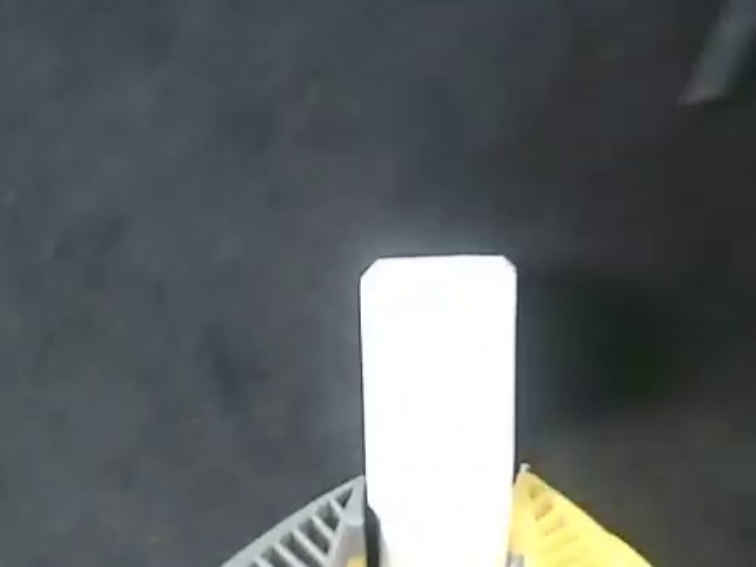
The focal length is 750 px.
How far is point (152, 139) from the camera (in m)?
0.14
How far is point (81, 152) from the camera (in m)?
0.15
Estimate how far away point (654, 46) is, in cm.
12.5
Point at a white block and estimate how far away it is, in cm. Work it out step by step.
Location: (440, 412)
Opposite edges: (378, 523), (509, 523)
Apparent size = 509 - 378 = 131 px
Real size ≈ 2.0 cm
Distance = focal length × real size / apparent size = 750 × 2.0 / 131 = 11.5 cm
